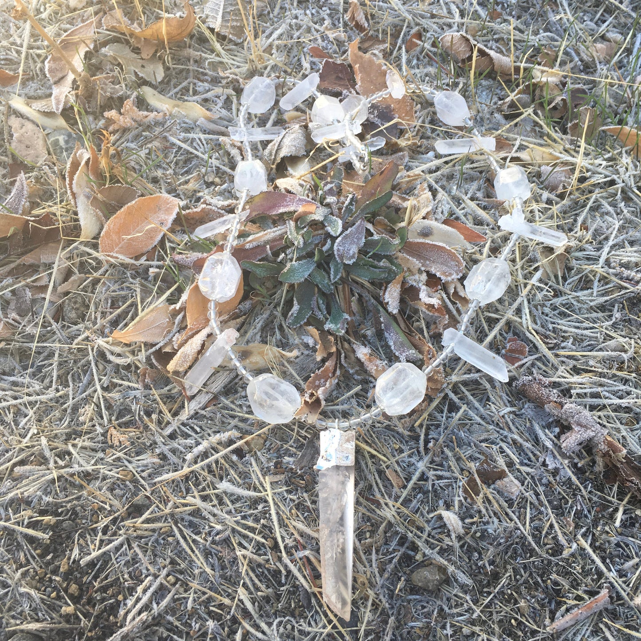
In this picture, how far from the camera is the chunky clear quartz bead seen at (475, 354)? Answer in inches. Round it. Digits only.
14
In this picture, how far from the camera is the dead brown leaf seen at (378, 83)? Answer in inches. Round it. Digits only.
17
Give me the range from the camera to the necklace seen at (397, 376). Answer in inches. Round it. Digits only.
14
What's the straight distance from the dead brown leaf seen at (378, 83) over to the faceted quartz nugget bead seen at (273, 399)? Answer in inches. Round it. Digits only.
8
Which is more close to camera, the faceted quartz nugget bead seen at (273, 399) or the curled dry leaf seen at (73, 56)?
faceted quartz nugget bead
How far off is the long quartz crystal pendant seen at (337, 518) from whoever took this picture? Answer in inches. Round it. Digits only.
13
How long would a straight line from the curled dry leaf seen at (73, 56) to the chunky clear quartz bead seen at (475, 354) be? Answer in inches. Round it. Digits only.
11
